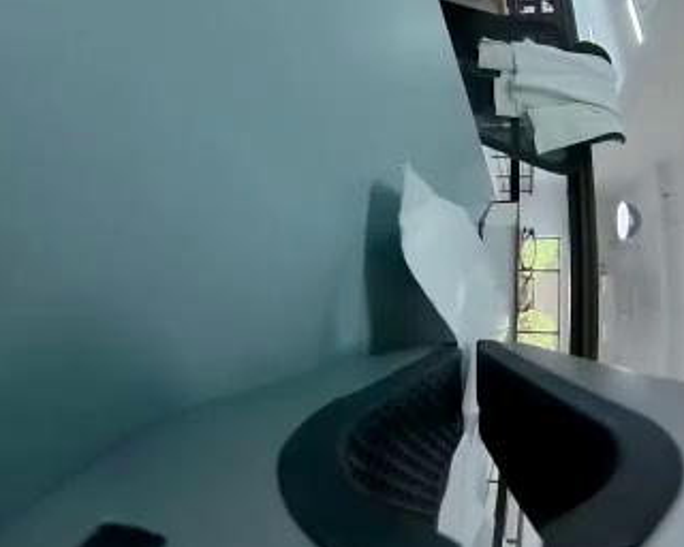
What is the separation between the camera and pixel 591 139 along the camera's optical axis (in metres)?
0.58

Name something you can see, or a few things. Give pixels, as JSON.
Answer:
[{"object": "thin white page", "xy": [441, 242]}]

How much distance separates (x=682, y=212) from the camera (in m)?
2.93

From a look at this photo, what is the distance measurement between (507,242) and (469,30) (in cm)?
68.7

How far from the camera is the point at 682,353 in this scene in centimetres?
315.4

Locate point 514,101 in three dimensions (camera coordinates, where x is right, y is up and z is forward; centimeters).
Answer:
(39.5, 41.4, 62.0)

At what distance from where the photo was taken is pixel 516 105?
619 mm

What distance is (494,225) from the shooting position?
0.39 metres

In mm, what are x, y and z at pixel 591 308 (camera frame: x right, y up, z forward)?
(636, -130, 692)

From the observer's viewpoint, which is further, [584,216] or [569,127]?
[584,216]

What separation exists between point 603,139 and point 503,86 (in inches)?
12.26

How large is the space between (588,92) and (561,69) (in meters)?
0.10

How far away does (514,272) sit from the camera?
1.283 ft

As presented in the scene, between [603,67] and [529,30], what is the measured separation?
25.7 cm

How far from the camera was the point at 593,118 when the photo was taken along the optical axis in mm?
568

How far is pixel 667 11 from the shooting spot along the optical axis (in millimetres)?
1217
